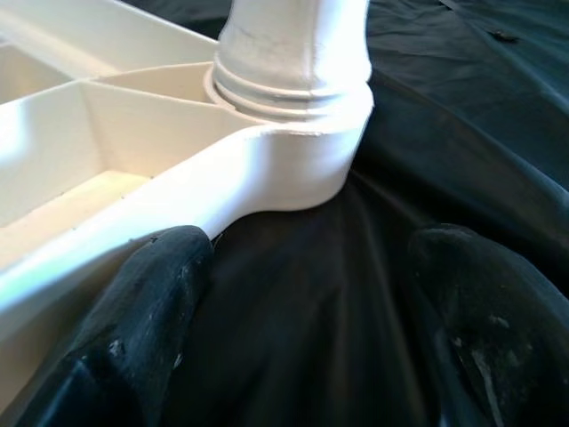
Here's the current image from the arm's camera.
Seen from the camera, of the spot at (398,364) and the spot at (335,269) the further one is the spot at (335,269).
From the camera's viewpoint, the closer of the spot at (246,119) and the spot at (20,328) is the spot at (20,328).
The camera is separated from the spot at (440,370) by 84 mm.
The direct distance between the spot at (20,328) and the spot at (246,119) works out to 70 mm.
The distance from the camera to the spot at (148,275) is 68 mm.
